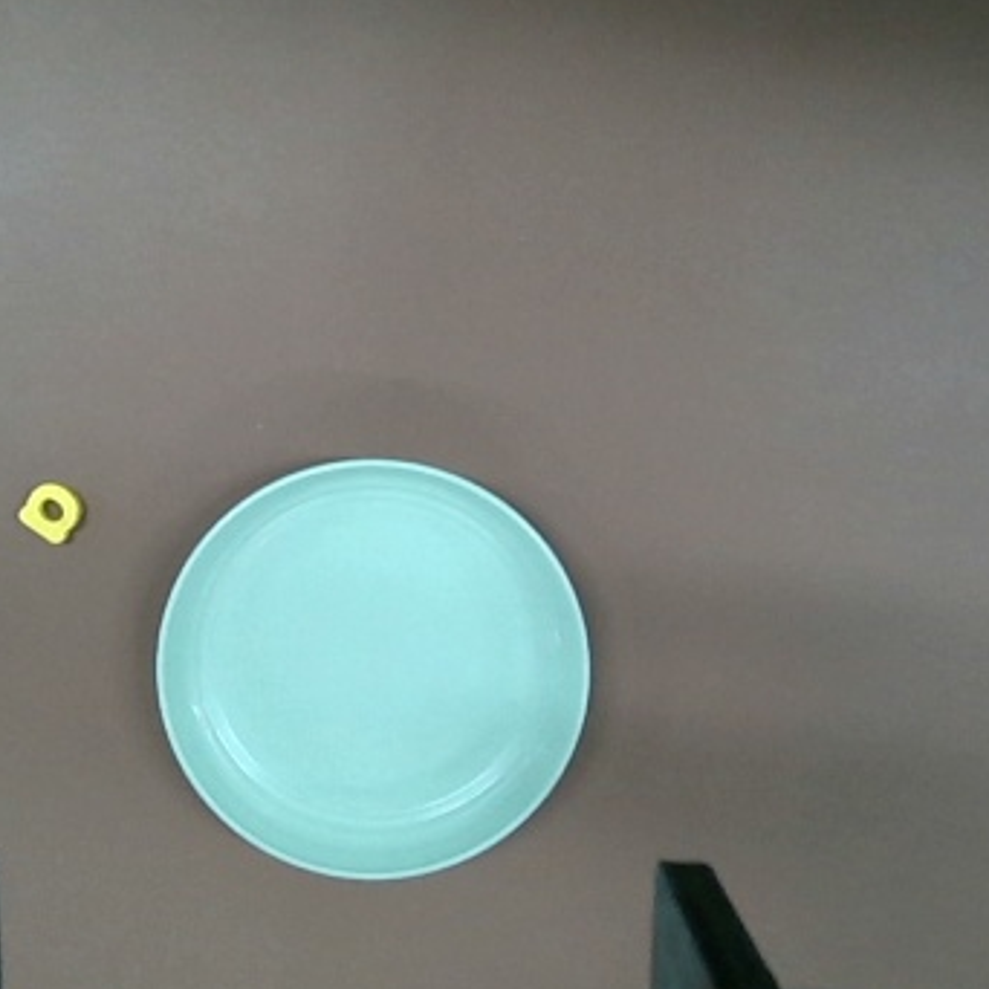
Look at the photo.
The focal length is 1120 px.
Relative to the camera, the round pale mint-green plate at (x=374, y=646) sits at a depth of 0.536 m.
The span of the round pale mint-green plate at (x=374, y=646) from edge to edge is 0.201 m.
